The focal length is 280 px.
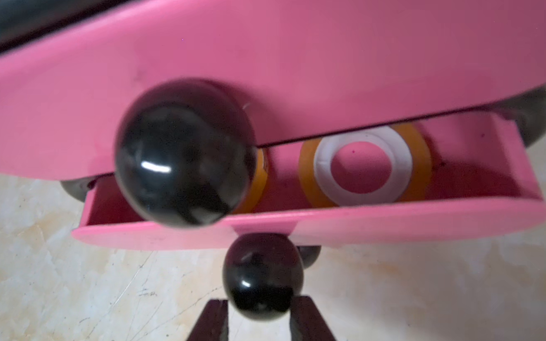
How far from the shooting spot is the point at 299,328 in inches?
3.24

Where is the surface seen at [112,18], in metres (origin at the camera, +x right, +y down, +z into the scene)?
(-0.029, -0.026, 0.048)

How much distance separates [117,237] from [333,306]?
0.13 m

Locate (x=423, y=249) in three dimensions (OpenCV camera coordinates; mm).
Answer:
(93, 45, 182)

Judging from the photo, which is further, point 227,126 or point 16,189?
point 16,189

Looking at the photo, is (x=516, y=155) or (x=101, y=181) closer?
(x=516, y=155)

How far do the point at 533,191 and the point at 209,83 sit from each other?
0.09 metres

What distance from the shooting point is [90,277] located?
0.779 feet

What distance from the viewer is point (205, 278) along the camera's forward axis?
0.21m

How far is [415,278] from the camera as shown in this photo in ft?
0.58

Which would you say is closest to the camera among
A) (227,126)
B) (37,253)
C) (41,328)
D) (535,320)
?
(227,126)

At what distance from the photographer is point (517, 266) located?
0.551 feet

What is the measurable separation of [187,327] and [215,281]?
35 millimetres

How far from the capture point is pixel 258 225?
0.10 m

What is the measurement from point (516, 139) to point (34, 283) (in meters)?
0.36

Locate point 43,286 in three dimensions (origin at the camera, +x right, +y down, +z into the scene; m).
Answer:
(-0.214, 0.100, 0.247)

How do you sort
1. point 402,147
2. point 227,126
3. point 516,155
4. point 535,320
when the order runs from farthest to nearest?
point 535,320 > point 402,147 > point 516,155 > point 227,126

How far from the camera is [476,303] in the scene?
0.17 m

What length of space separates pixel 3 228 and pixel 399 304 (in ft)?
1.28

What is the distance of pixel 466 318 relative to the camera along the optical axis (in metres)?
0.17

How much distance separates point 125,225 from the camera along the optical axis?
11.5 centimetres

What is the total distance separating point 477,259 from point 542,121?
0.11m

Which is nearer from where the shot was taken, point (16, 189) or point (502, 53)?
point (502, 53)
